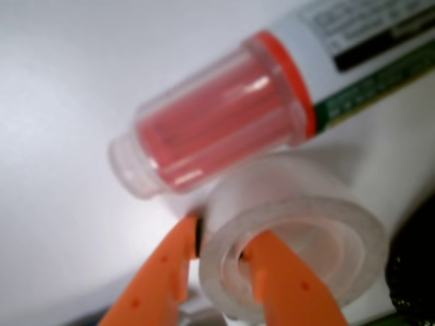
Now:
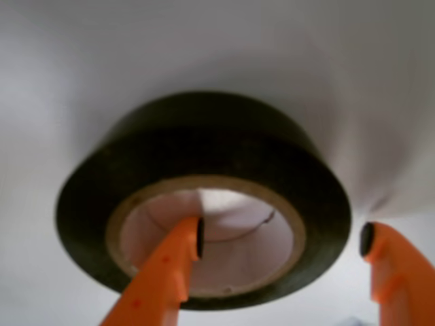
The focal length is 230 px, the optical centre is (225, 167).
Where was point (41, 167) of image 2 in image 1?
out of view
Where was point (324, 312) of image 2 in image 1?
out of view
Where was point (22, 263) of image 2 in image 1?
out of view
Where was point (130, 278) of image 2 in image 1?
on the gripper
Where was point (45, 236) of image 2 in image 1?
out of view
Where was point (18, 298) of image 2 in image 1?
out of view
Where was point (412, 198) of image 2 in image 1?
out of view
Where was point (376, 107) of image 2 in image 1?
out of view
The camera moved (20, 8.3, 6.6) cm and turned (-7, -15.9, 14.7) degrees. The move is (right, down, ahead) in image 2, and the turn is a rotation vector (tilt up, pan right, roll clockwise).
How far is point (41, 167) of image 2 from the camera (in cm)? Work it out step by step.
Same point in image 1: out of view, so can't triangulate
Estimated depth ≈ 6.0 cm
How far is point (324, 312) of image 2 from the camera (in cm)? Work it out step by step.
Same point in image 1: out of view, so can't triangulate
Estimated depth ≈ 11.1 cm
